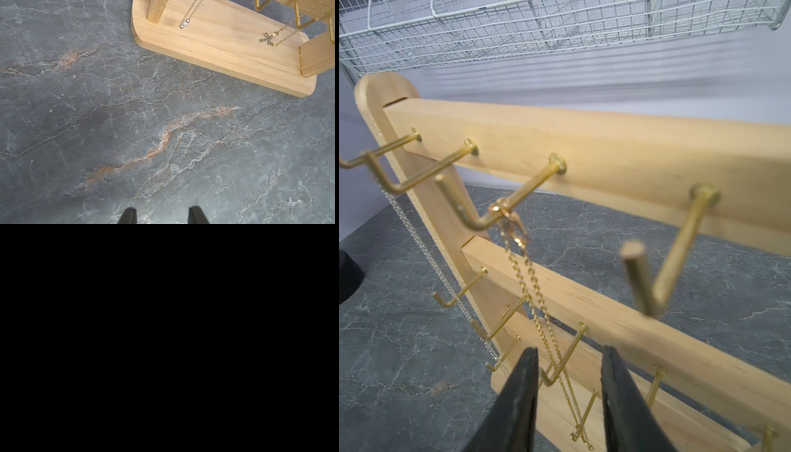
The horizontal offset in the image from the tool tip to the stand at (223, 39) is 7.6 cm to the right.
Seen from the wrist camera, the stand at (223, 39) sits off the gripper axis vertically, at 5.6 cm up.
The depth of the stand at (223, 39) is 22.2 cm.
